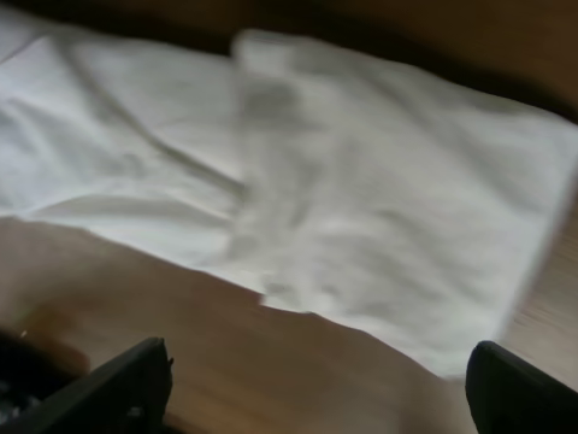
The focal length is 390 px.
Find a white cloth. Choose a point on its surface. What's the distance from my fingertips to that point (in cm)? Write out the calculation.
Where the fingertips would meet: pixel (317, 359), depth ~ 9.5 cm
White cloth: pixel (111, 136), depth ~ 27.7 cm
Forward = object depth - fingertip depth = 27.7 - 9.5 = 18.2 cm
Right of the fingertips ~ -14.7 cm
Down from the fingertips ~ -9.1 cm
Distance = sqrt(forward**2 + right**2 + down**2) = sqrt(18.2**2 + (-14.7)**2 + (-9.1)**2) = 25.1 cm
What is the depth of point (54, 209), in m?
0.308
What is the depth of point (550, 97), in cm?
20.7
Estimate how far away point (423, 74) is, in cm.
21.8
